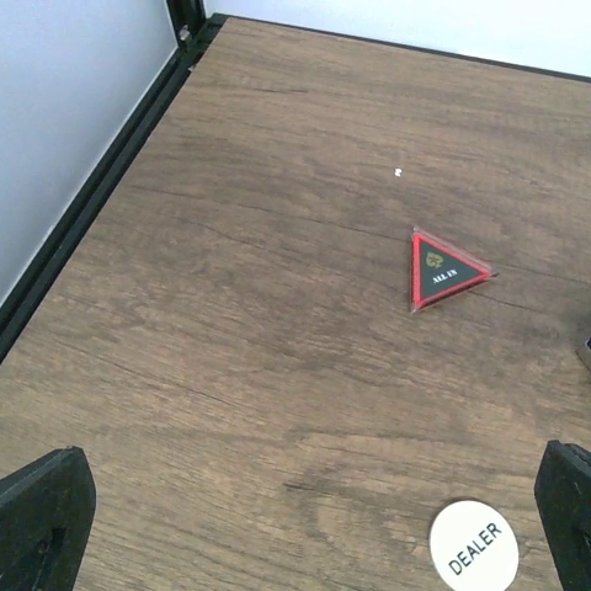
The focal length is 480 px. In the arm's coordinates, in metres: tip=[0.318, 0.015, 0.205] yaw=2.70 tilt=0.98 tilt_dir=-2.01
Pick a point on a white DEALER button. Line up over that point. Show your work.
White DEALER button: at (473, 542)
Spot straight below the gripper: (317, 547)
Gap right in the picture ≈ 0.085 m
Gap up in the picture ≈ 0.001 m
Picture right, in the arm's axes = (cos(yaw), sin(yaw)) = (cos(2.70), sin(2.70)) = (-0.904, 0.427)
Picture up, in the arm's axes = (-sin(yaw), cos(yaw)) = (-0.427, -0.904)
Move = gap right × picture right + gap up × picture up = 0.085 × (-0.904, 0.427) + 0.001 × (-0.427, -0.904) = (-0.077, 0.035) m
Goal = tip + move = (0.318, 0.015) + (-0.077, 0.035) = (0.241, 0.050) m
Length of the move = √((-0.077)² + 0.035²) = 0.085 m
Already lined up (within 0.02 m)? 0.085 ≥ 0.02, so no
